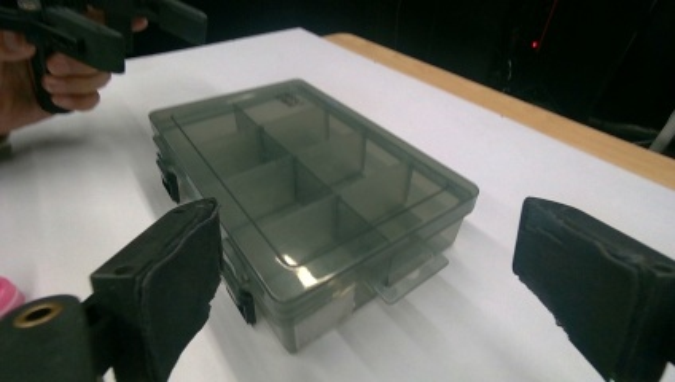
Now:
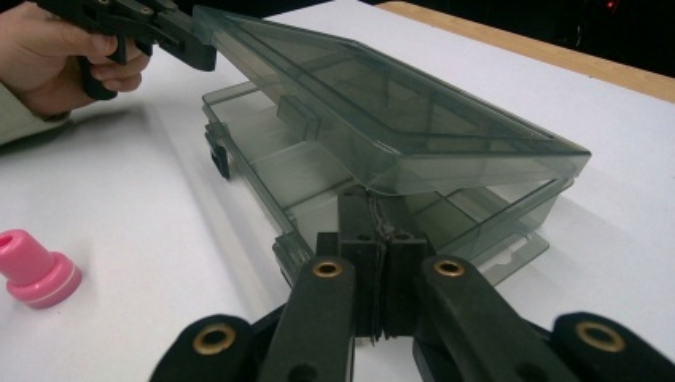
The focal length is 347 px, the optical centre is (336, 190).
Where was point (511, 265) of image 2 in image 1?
[418, 278]
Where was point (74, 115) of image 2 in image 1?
[14, 139]
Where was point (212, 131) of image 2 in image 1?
[163, 158]
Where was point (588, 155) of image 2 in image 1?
[478, 192]
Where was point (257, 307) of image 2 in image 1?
hidden
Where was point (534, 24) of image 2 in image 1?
[472, 58]
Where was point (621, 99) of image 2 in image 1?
[523, 136]
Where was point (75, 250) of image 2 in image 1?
[19, 274]
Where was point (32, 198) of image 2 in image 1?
out of view
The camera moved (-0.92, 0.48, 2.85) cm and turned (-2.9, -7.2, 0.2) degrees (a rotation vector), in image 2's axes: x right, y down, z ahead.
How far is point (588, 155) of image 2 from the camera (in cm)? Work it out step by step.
Same point in image 1: (478, 192)
Lens distortion: small
With the camera's turn undone = (478, 192) rotated by (2.9, 7.2, -0.2) degrees = (532, 173)
Parallax in x = 532 − 588 = -56 px
Pixels from centre = 532 − 336 = 196 px
Depth = (focal length × move right − pixels from centre × move ahead) / parallax = (347 × (-0.92) − 196 × 2.85) / (-56) = (-319.24 − 558.6) / (-56) = -877.84 / (-56) = 15.7 cm
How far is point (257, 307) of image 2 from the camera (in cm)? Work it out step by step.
Same point in image 1: hidden, so can't triangulate
Depth by eye ≈ 16.5 cm
